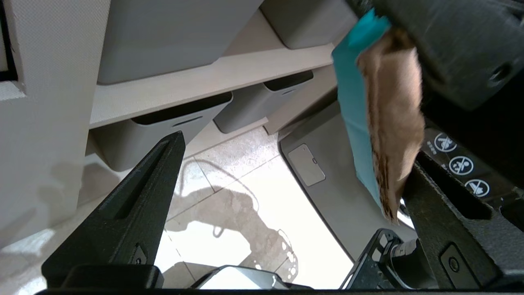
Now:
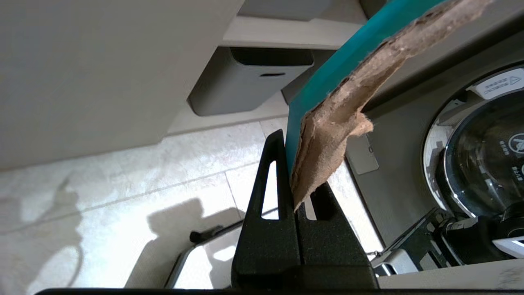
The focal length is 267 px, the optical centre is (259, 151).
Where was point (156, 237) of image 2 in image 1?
out of view
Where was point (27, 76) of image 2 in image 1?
out of view
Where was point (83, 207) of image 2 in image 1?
out of view
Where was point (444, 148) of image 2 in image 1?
hidden
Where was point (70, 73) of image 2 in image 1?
out of view
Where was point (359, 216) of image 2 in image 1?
[317, 228]
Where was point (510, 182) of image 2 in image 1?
hidden
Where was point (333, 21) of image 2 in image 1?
[239, 58]
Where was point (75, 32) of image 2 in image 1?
out of view
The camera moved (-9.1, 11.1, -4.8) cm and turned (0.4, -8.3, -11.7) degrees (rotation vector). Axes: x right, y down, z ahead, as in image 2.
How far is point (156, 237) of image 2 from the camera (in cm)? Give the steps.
Match in image 1: out of view, so can't triangulate
Estimated depth ≈ 69.1 cm
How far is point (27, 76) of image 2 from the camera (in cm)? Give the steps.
Match in image 1: out of view, so can't triangulate
Estimated depth ≈ 32.4 cm
